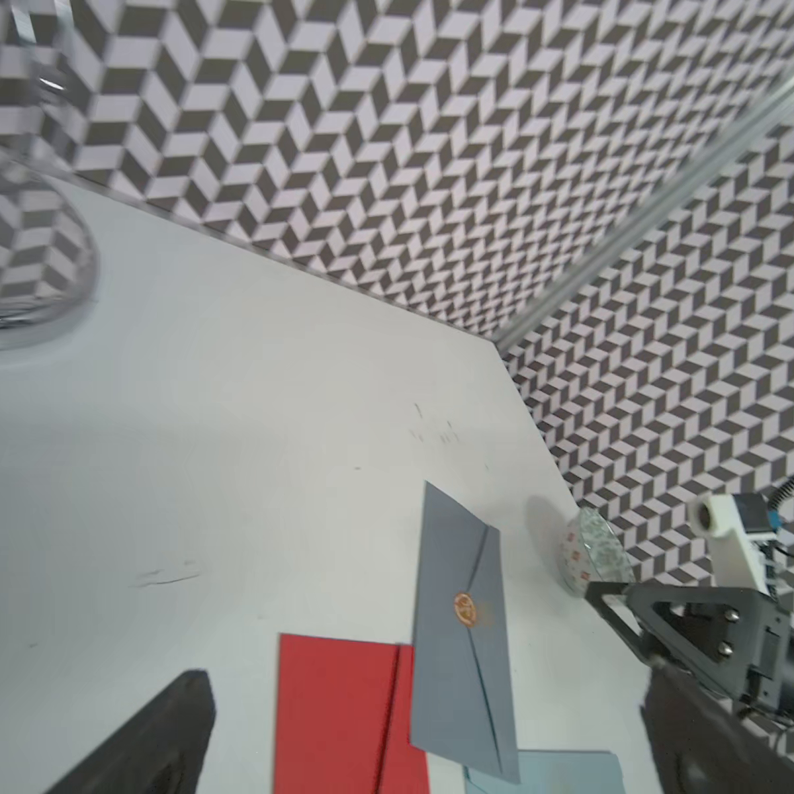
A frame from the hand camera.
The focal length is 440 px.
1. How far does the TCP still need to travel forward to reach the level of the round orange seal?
23.5 cm
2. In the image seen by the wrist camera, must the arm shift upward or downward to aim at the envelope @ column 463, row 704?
down
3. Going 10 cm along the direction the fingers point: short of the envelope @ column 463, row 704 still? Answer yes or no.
yes
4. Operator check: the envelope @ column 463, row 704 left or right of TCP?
right
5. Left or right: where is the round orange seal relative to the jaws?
right
